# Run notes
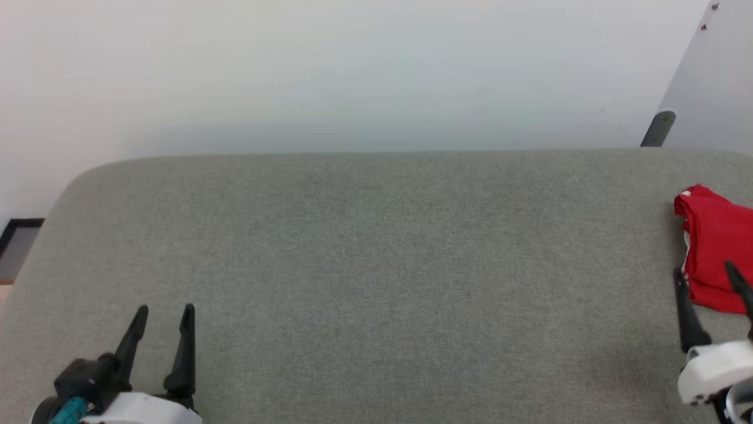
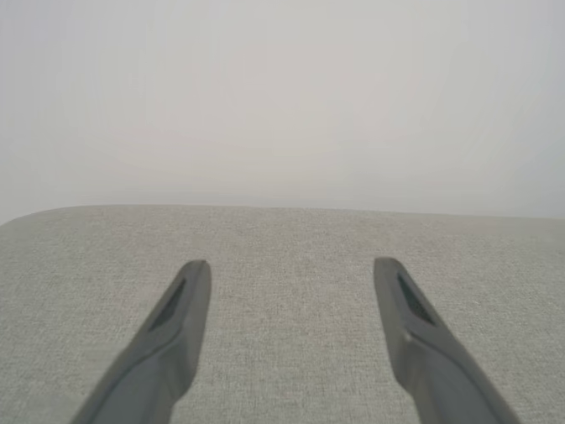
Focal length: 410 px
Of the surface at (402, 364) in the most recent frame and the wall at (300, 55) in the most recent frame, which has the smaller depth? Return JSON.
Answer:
{"result": "surface at (402, 364) in the most recent frame"}
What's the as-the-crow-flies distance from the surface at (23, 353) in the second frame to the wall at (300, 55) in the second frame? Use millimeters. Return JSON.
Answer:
{"result_mm": 433}
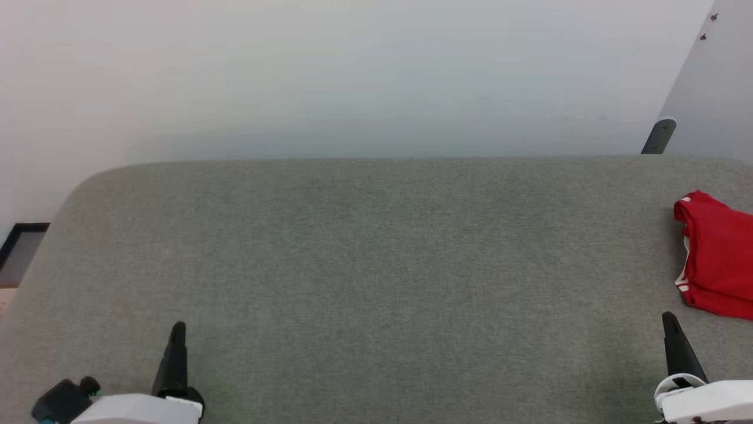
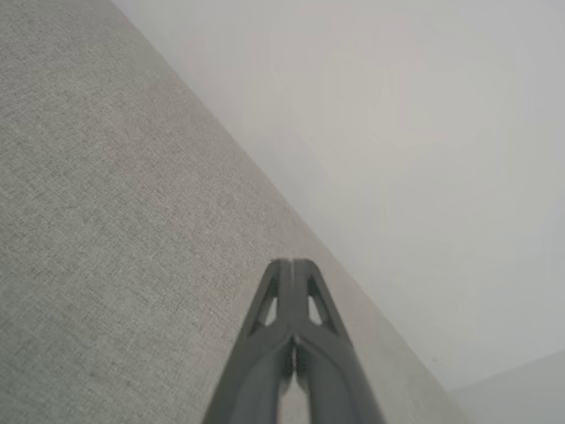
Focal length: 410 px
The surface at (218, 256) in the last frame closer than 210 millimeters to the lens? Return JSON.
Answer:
{"result": false}
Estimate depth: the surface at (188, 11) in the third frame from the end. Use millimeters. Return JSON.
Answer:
{"result_mm": 494}
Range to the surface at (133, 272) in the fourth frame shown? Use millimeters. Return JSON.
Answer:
{"result_mm": 219}
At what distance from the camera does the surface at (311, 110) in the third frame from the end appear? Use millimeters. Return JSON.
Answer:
{"result_mm": 564}
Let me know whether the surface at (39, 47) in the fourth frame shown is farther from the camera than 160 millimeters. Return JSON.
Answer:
{"result": true}
